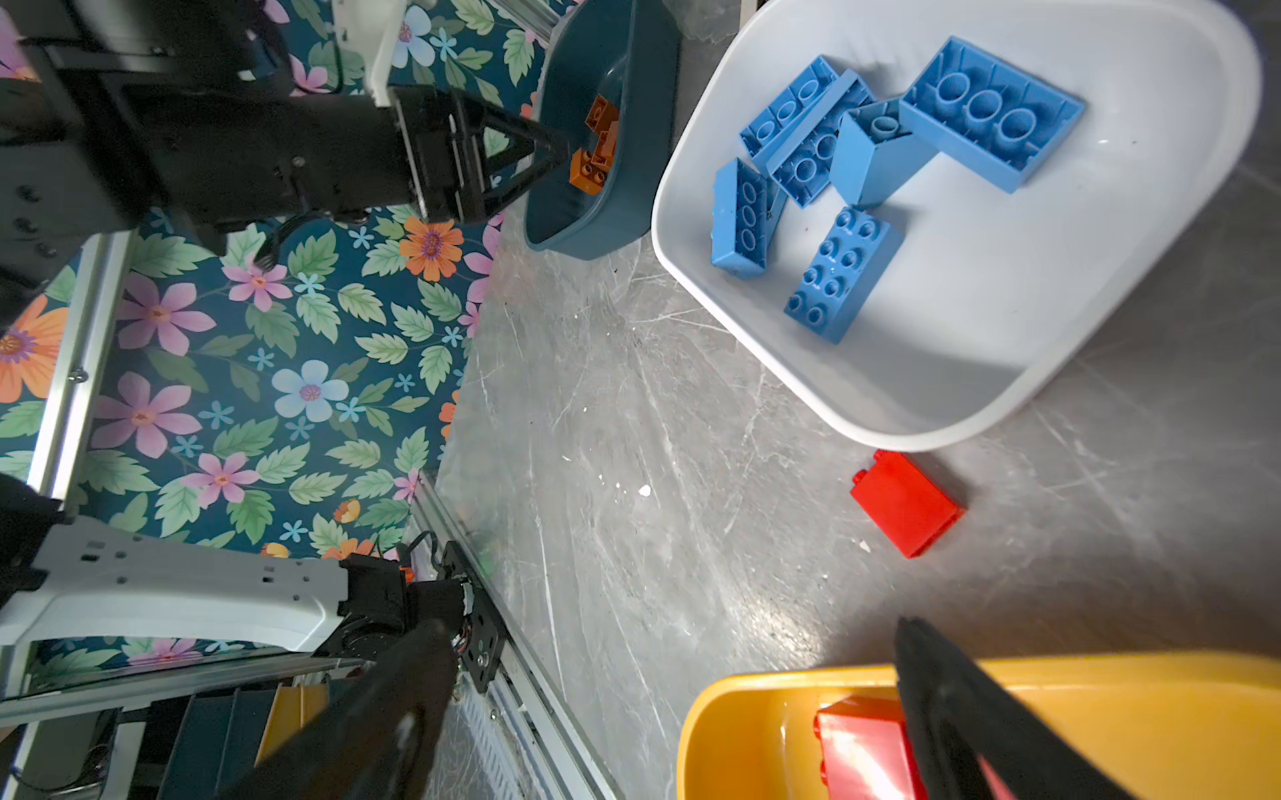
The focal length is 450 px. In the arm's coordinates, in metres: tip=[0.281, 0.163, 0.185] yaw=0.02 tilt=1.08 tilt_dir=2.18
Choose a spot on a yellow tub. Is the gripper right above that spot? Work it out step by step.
Yellow tub: at (1109, 727)
Spot straight below the gripper: (934, 595)
Offset right in the image ≈ 0.050 m
Offset up in the image ≈ -0.040 m
Image right, in the arm's axes = (cos(yaw), sin(yaw)) = (cos(0.02), sin(0.02)) = (1.000, 0.020)
Image up, in the arm's axes = (-sin(yaw), cos(yaw)) = (-0.020, 1.000)
Move = offset right × image right + offset up × image up = 0.050 × (1.000, 0.020) + (-0.040) × (-0.020, 1.000) = (0.051, -0.039) m
Target = tip + move = (0.281, 0.163) + (0.051, -0.039) = (0.332, 0.124) m
Distance to move = √(0.051² + (-0.039)²) = 0.064 m
Lined up (within 0.02 m)? 0.064 ≥ 0.02, so no
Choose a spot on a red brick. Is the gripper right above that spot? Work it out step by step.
Red brick: at (905, 504)
Spot straight below the gripper: (934, 595)
Offset right in the image ≈ 0.000 m
Offset up in the image ≈ 0.038 m
Image right, in the arm's axes = (cos(yaw), sin(yaw)) = (cos(0.02), sin(0.02)) = (1.000, 0.020)
Image up, in the arm's axes = (-sin(yaw), cos(yaw)) = (-0.020, 1.000)
Move = offset right × image right + offset up × image up = 0.000 × (1.000, 0.020) + 0.038 × (-0.020, 1.000) = (-0.001, 0.038) m
Target = tip + move = (0.281, 0.163) + (-0.001, 0.038) = (0.280, 0.201) m
Distance to move = √((-0.001)² + 0.038²) = 0.038 m
Lined up (within 0.02 m)? 0.038 ≥ 0.02, so no
